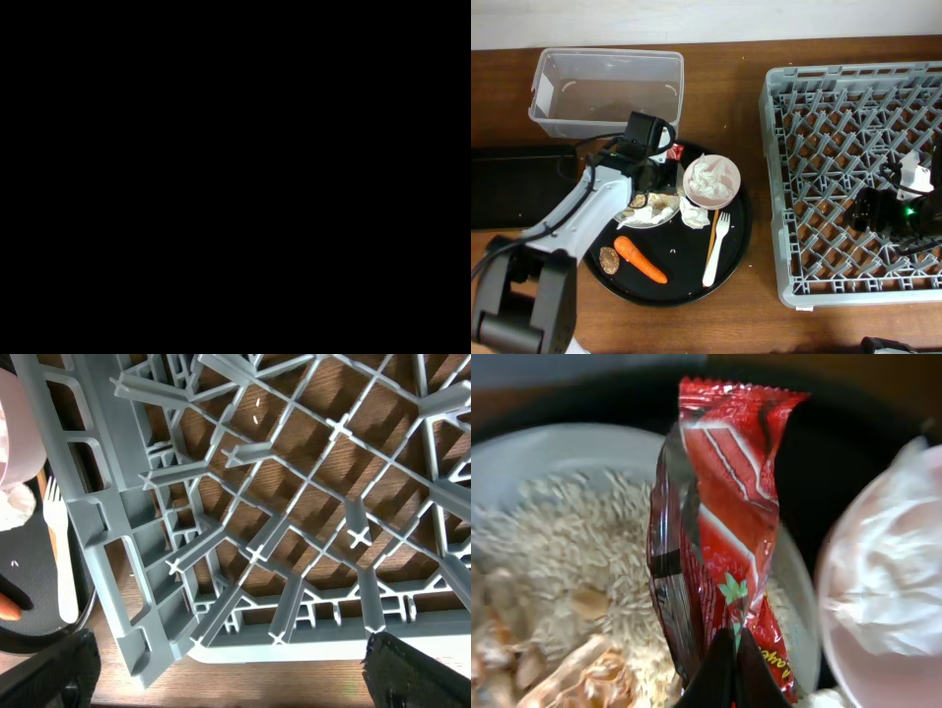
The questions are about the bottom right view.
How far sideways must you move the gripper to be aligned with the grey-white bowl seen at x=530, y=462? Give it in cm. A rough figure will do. Left by 8 centimeters.
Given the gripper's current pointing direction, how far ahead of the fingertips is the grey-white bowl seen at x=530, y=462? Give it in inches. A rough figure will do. About 2 inches.
